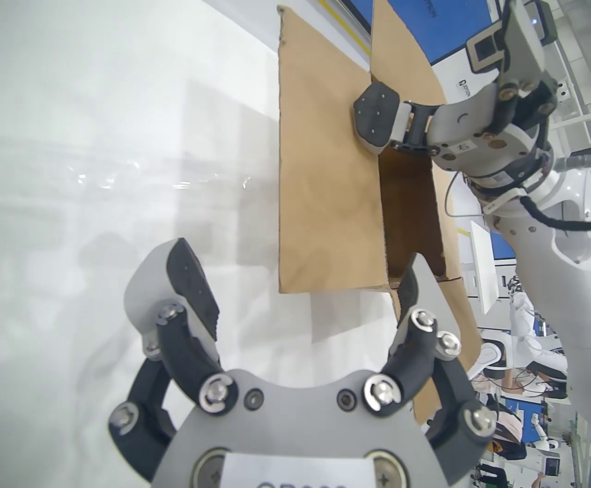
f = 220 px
Which one is less deep in the scene, the grey metal plate at pixel (296, 416) or the spot at pixel (508, 151)? Answer in a sentence.
Of the grey metal plate at pixel (296, 416) and the spot at pixel (508, 151), the lower depth value goes to the grey metal plate at pixel (296, 416).

Would you say the spot at pixel (195, 13) lies more than 21 inches from where the camera is?
No

Give me the range from the camera to the white label at pixel (296, 472). Give it in inches. Answer in a sentence.
From where the picture was taken, the white label at pixel (296, 472) is about 1.8 inches away.

ok so the spot at pixel (143, 119) and the spot at pixel (311, 328), which one is further away from the camera in this shot
Answer in a sentence.
Of the spot at pixel (143, 119) and the spot at pixel (311, 328), the more distant from the viewpoint is the spot at pixel (311, 328).

Depth to the spot at pixel (220, 77), please. Give it in inches. Answer in a sentence.
The spot at pixel (220, 77) is at a depth of 11.4 inches.

